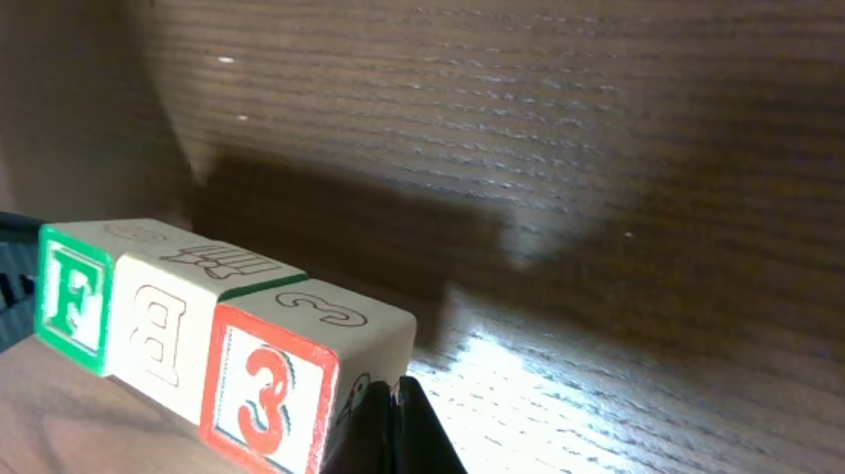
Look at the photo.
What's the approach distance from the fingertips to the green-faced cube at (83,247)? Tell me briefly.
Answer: Roughly 3.0 centimeters ahead of the tips.
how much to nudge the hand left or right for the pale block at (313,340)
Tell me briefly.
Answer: Something like 1.2 centimeters left.
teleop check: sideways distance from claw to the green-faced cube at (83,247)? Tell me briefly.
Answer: Looks like 6.9 centimeters left.
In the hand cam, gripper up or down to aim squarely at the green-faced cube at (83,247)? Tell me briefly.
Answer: Up, in the image.
